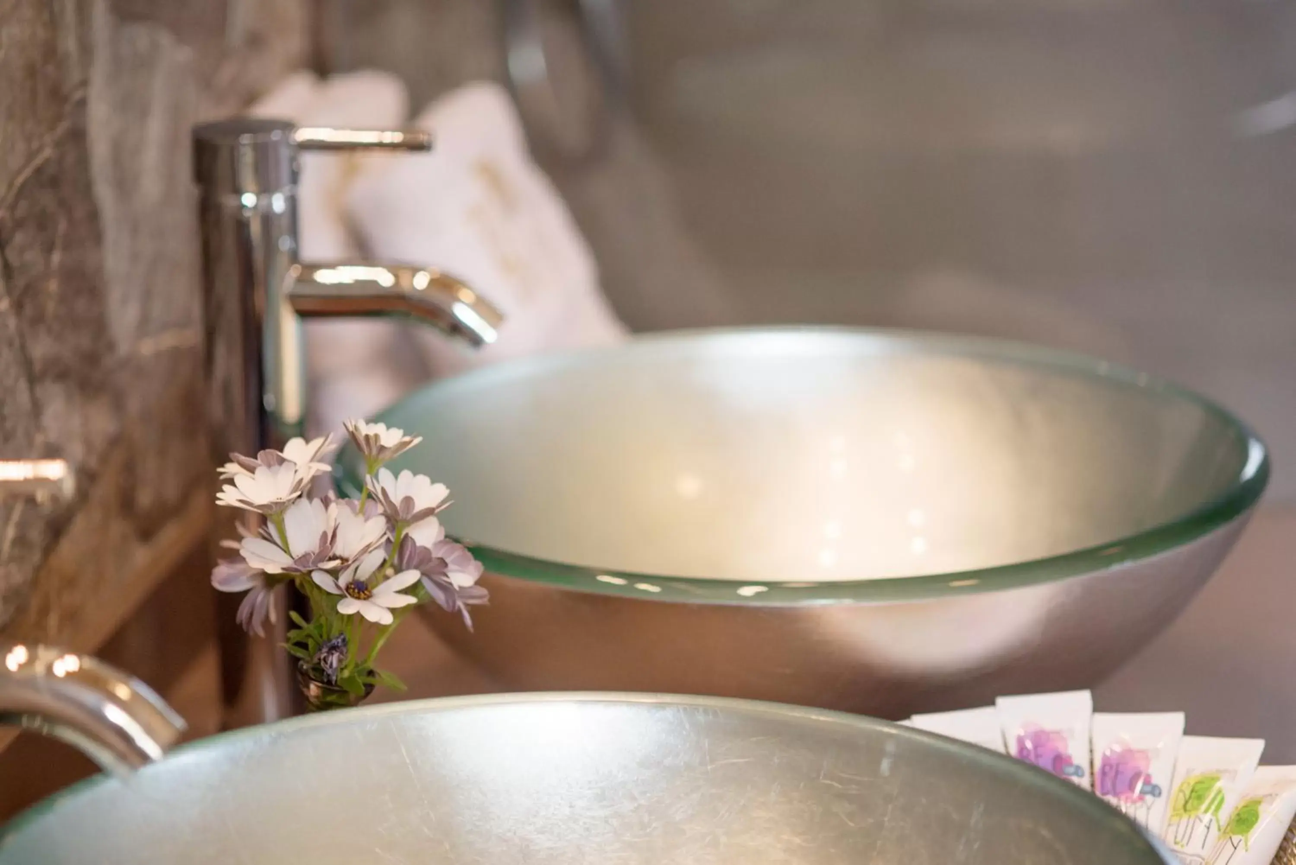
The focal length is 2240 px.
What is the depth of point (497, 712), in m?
0.85
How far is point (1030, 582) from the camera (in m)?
0.93
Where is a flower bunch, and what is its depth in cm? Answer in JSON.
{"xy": [344, 553], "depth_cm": 84.2}
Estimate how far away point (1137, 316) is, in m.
1.58
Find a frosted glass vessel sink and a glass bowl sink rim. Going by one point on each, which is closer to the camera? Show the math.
Frosted glass vessel sink: at (828, 516), depth: about 124.3 cm
Glass bowl sink rim: at (879, 585), depth: about 91.5 cm
Depths: 91.5 < 124.3
Closer: glass bowl sink rim
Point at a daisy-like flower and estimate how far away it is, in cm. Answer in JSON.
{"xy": [289, 454], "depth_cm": 85.6}
